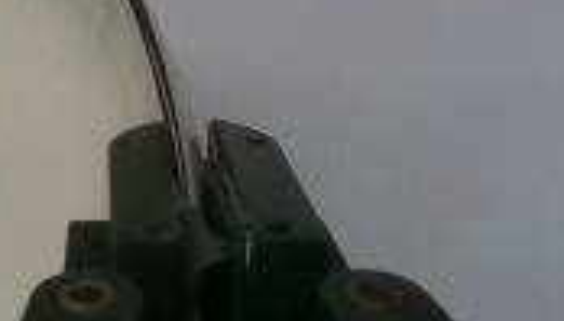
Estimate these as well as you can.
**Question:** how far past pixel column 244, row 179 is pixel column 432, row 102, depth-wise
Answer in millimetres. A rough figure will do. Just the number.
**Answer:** 79

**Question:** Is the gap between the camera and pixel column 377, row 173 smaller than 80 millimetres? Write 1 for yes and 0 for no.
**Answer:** 0

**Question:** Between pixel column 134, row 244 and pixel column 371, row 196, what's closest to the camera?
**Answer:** pixel column 134, row 244

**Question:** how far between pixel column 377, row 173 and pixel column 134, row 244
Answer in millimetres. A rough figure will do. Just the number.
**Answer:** 97

